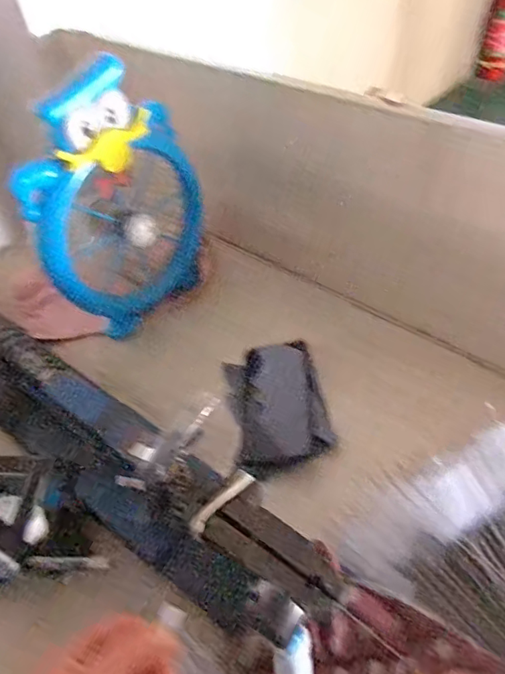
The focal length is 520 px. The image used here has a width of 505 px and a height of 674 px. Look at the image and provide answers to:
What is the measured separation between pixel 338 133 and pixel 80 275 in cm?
37.9

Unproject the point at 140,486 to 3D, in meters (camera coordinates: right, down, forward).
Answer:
(-0.085, 0.114, 0.394)

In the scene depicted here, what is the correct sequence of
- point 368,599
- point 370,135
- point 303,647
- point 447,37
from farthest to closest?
point 447,37, point 370,135, point 368,599, point 303,647

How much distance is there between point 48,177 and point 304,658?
0.506 metres

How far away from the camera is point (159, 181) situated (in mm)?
647

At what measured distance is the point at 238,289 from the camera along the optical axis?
2.433 feet

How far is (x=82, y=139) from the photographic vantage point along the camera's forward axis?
539 mm

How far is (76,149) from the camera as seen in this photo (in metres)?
0.539

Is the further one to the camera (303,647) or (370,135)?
(370,135)

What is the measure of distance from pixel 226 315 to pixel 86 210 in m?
0.238

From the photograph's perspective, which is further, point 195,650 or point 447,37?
point 447,37

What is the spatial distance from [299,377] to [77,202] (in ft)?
1.044

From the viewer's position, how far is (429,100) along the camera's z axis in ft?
8.166

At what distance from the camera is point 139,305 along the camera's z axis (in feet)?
2.312

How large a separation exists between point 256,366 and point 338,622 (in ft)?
0.980

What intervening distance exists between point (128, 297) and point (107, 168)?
0.182 meters

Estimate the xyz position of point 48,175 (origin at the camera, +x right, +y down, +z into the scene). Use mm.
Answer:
(-219, -173, 554)

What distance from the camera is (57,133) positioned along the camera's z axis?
52.0cm

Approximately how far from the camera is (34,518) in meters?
0.446

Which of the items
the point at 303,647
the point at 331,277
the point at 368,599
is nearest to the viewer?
the point at 303,647

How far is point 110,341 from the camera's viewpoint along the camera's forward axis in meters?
0.698

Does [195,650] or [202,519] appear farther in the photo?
[195,650]

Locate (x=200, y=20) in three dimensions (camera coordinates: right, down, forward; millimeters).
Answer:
(-125, -760, 1239)
